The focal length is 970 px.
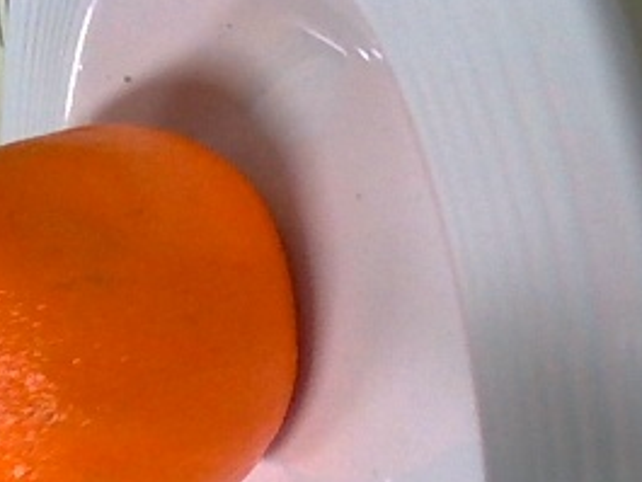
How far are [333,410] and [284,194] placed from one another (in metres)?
0.04

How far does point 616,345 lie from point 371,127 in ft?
0.30

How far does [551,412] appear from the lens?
72 mm

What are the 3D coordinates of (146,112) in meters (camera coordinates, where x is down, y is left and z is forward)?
(-0.025, 0.035, 0.198)

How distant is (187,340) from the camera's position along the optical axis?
0.15m

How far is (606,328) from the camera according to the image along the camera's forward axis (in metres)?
0.07

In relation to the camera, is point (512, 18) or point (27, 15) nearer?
point (512, 18)

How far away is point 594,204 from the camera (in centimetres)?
6.8

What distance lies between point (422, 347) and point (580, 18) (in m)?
0.09

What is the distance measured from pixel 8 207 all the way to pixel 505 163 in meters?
0.10

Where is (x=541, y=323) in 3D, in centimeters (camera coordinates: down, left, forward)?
(0.6, -1.7, 7.3)

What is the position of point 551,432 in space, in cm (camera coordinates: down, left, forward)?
(1.5, -1.8, 7.2)

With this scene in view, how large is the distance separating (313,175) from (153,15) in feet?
0.14

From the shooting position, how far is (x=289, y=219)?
17.4 cm

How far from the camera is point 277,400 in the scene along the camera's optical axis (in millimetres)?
168

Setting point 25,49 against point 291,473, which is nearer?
point 291,473

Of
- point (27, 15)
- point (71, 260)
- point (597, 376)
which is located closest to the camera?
point (597, 376)

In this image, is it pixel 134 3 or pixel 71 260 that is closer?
pixel 71 260

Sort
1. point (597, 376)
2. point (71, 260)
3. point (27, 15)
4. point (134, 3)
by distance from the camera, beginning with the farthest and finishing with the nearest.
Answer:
point (27, 15) > point (134, 3) > point (71, 260) > point (597, 376)

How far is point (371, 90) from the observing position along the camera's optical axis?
15.1 centimetres

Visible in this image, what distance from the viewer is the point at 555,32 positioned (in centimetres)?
7.1

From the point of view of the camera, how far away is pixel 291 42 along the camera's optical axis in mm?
162

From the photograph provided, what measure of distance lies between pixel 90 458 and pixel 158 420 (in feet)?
0.04
